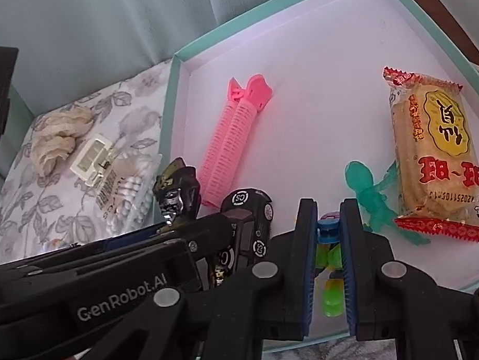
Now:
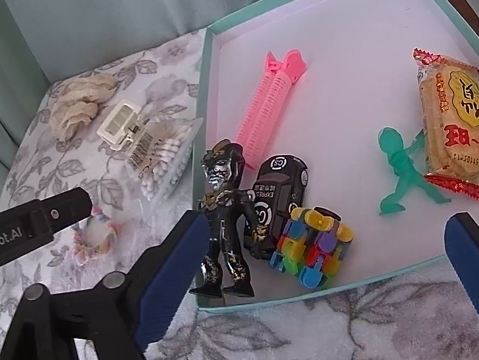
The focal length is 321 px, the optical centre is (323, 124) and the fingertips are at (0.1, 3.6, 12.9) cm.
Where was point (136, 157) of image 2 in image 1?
[103, 196]
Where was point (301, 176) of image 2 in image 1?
[265, 211]
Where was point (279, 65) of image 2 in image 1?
[242, 93]
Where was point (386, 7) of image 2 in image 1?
[358, 22]
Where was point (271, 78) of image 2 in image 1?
[234, 107]
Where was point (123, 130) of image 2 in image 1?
[94, 166]
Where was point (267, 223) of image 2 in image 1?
[230, 264]
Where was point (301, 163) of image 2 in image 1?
[265, 196]
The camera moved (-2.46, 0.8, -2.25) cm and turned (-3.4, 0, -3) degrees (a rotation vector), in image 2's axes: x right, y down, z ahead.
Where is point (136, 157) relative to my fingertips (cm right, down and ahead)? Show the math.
In image 1: (103, 196)
Lens distortion: too large to triangulate
Depth: about 24.2 cm
Right of the camera: about -16.2 cm
Down from the camera: about 2.9 cm
Offset = (right, down, depth) - fingertips = (-16.2, 2.9, 24.2) - (0.1, 3.6, 12.9) = (-16.3, -0.7, 11.3) cm
If I closed now, would that point be between the fingertips? no
